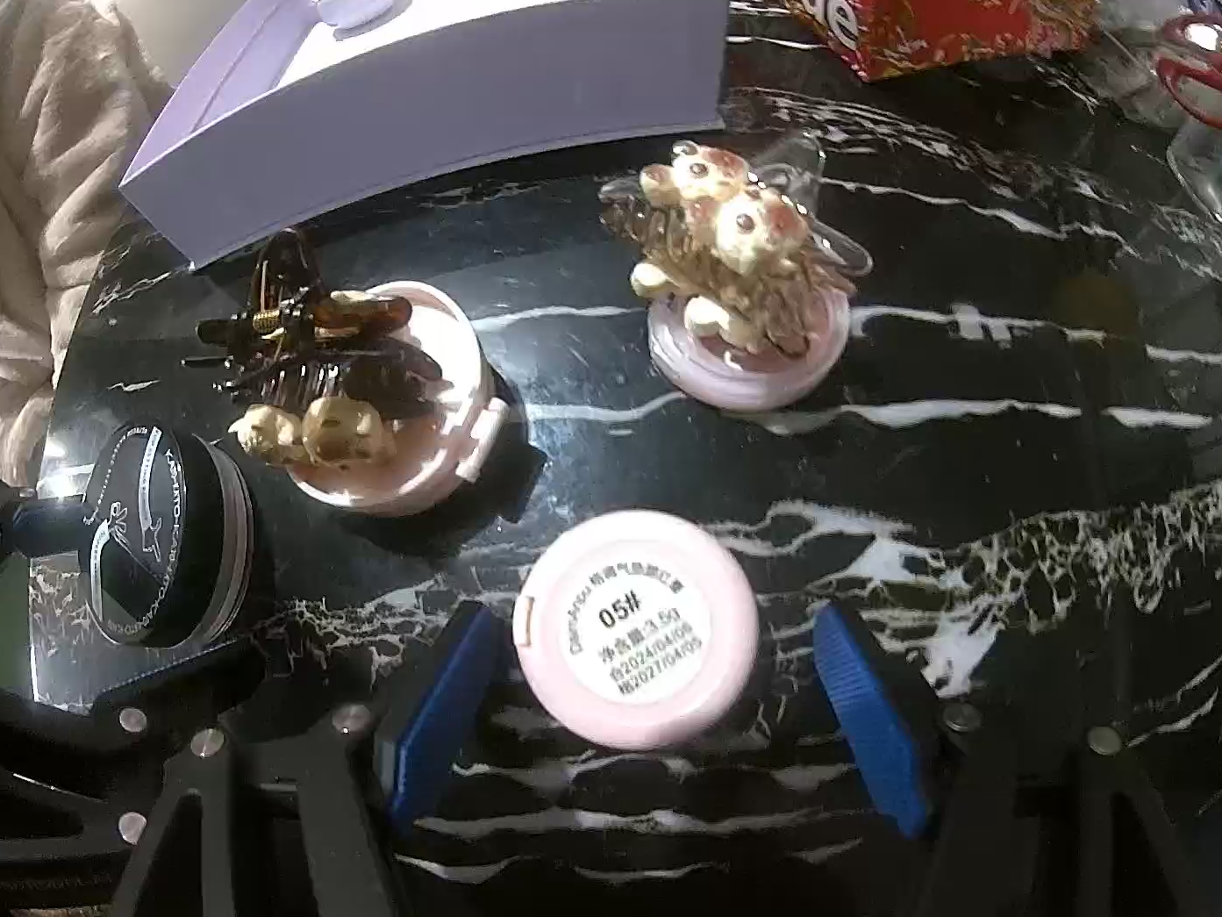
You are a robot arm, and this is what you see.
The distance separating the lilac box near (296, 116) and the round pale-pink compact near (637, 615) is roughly 17.6 cm.
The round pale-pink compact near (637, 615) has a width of 4.8 cm.
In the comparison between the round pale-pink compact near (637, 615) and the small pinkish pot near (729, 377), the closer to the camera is the round pale-pink compact.
